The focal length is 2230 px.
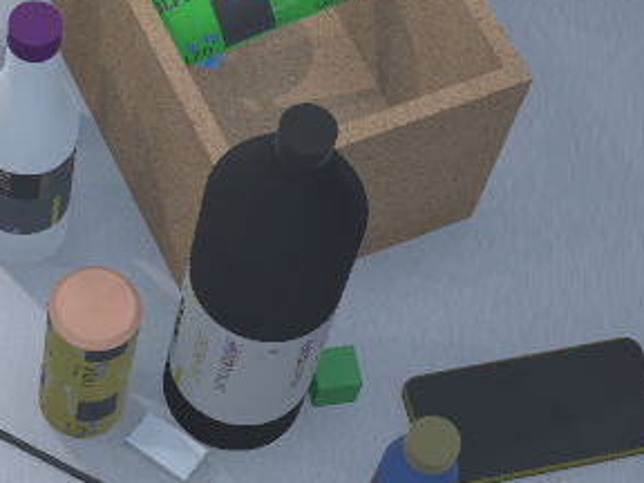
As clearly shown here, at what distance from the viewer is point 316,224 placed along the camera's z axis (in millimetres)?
1147

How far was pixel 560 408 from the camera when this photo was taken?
140.4 centimetres

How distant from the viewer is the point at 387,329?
1.42m

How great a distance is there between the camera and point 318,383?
1.36 meters

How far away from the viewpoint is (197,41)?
137.1cm

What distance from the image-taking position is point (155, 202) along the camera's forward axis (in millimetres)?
1393
